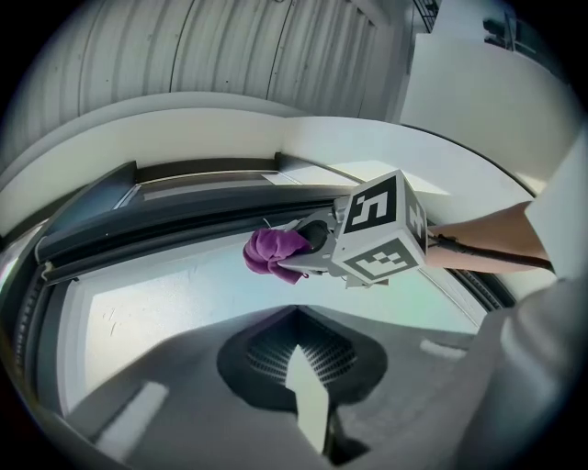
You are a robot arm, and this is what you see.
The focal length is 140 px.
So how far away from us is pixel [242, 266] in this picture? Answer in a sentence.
Looking through the camera, pixel [242, 266] is about 236 millimetres away.
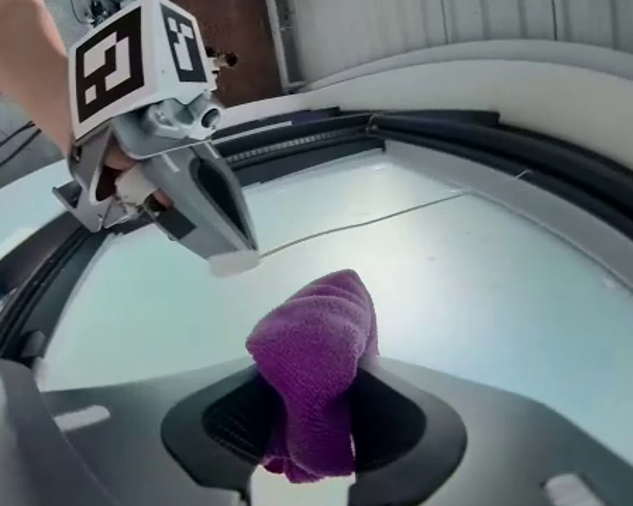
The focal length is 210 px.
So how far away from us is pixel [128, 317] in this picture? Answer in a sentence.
Looking through the camera, pixel [128, 317] is about 228 millimetres away.
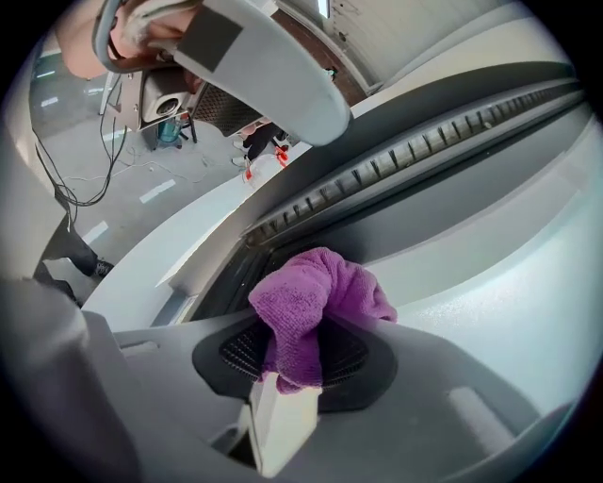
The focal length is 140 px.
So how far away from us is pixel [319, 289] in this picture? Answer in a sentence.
Looking through the camera, pixel [319, 289] is about 89 millimetres away.
